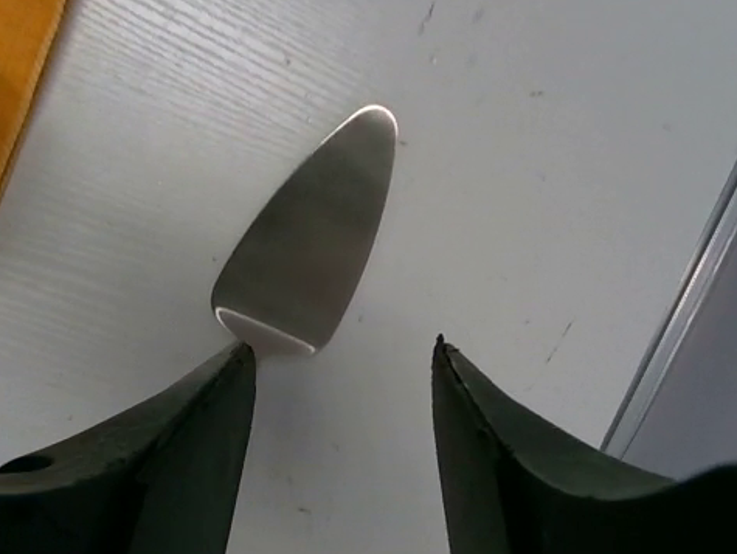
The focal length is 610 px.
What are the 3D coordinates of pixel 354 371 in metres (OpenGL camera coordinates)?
(-0.007, -0.046, -0.294)

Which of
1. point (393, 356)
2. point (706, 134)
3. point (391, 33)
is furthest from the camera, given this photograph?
point (706, 134)

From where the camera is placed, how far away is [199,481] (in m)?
0.098

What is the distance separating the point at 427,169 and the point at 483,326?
8.4cm

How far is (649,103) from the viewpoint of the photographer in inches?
12.05

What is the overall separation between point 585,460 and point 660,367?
299 mm

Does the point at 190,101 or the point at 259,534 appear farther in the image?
the point at 259,534

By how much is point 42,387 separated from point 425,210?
0.616ft

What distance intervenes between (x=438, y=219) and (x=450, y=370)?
174 mm

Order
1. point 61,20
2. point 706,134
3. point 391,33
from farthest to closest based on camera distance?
point 706,134 > point 391,33 > point 61,20

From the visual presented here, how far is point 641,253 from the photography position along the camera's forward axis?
0.322 meters

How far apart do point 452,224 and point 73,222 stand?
6.60 inches

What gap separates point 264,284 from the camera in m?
0.274

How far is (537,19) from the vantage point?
0.930 feet

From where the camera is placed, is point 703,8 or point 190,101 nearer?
point 190,101

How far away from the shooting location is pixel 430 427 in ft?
1.019

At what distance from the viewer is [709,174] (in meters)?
0.324

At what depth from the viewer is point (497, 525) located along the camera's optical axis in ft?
0.243

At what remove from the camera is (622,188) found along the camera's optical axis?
1.023 feet

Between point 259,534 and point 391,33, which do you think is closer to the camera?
point 391,33

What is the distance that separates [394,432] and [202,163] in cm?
15.9

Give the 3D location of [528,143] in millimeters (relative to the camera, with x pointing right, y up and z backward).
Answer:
(77, 64, -294)

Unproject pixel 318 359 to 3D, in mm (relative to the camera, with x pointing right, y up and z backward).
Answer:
(-24, -39, -289)
